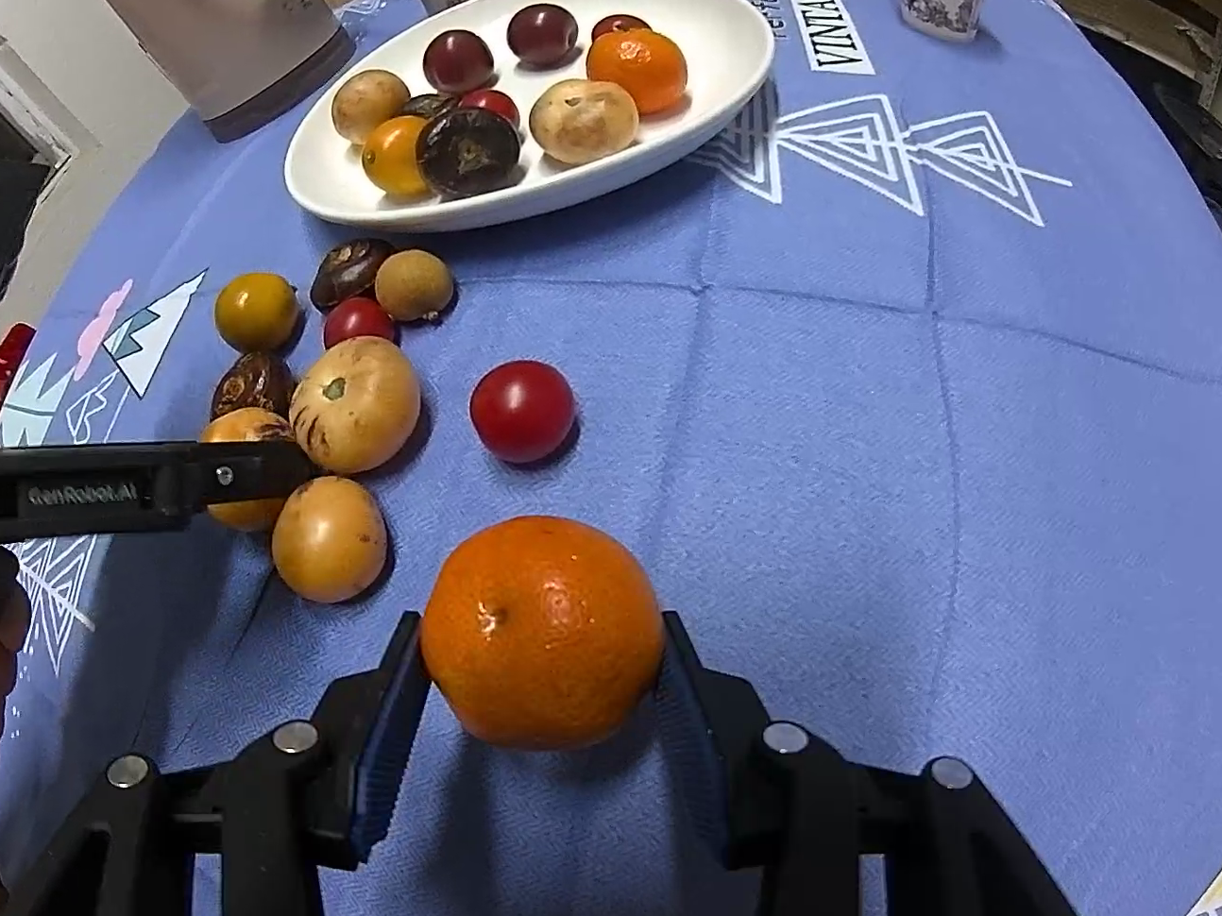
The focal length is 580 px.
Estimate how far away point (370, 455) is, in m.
0.180
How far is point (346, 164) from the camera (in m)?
0.270
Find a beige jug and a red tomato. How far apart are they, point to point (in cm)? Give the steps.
Beige jug: at (229, 51), depth: about 31.5 cm
Red tomato: at (523, 401), depth: about 16.2 cm
Gap in the image plane: about 39.9 cm
Depth gap = 31.5 - 16.2 = 15.3 cm
Straight-line distance = sqrt(gap in the image plane^2 + depth gap^2) = sqrt(39.9^2 + 15.3^2) = 42.7 cm
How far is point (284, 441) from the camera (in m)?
0.176
